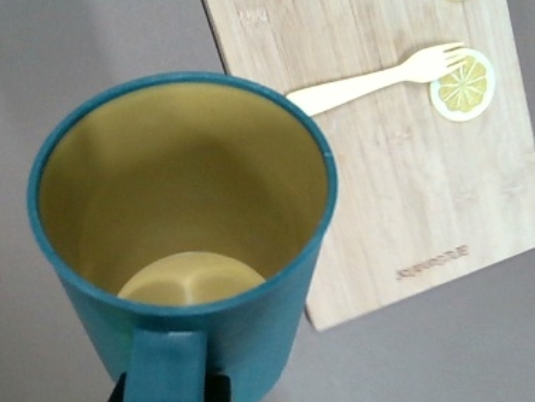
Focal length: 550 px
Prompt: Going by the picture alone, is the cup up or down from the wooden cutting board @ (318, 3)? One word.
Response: Down

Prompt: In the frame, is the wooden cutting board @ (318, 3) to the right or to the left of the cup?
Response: Right

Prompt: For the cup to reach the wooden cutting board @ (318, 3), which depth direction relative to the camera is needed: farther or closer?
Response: Farther

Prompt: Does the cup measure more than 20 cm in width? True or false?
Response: False

